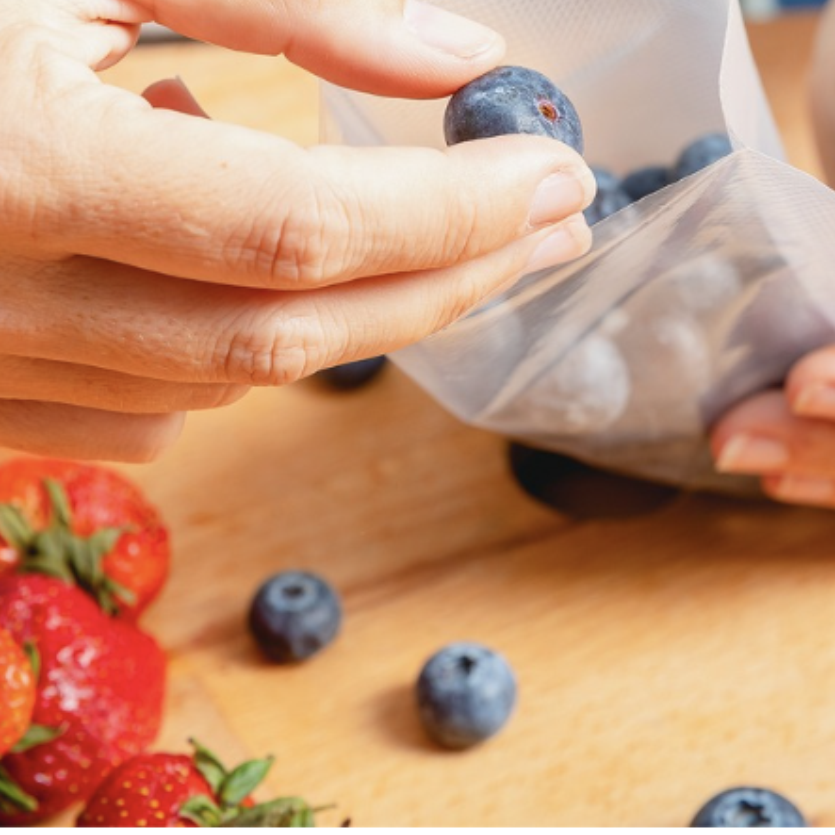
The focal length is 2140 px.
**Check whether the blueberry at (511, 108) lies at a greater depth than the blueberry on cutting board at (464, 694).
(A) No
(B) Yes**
A

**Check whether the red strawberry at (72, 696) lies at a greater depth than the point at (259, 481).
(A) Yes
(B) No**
B

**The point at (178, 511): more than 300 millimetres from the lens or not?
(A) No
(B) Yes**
B

